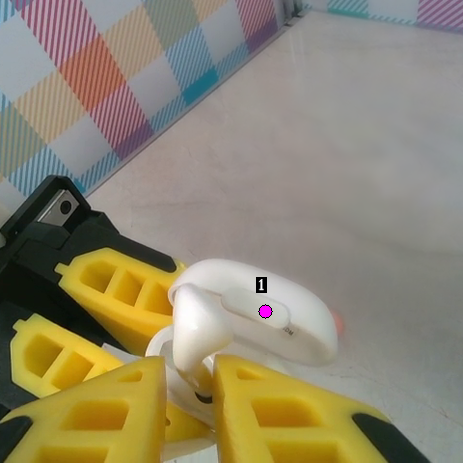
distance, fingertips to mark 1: 0.025 meters.
